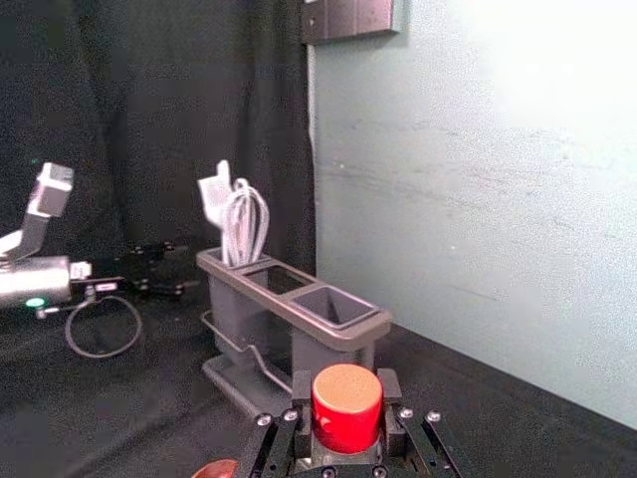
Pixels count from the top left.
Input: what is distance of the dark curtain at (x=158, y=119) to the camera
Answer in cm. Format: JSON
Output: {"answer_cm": 88.0}
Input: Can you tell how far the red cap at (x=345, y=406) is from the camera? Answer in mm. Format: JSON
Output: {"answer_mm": 134}
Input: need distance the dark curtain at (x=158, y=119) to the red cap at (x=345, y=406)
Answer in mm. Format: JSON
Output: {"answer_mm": 895}
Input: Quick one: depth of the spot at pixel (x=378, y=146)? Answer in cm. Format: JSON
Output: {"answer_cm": 92.4}
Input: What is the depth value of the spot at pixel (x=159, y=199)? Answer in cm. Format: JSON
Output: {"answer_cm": 94.3}
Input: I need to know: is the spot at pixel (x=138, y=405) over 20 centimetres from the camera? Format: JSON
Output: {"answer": true}
